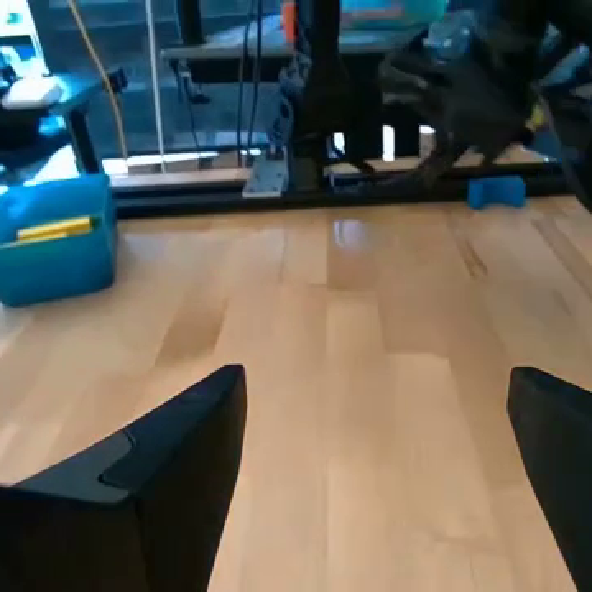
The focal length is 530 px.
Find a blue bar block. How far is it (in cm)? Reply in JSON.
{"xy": [497, 189], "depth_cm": 65.3}
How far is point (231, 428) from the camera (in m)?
0.09
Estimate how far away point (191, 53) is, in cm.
101.2
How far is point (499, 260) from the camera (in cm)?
54.1
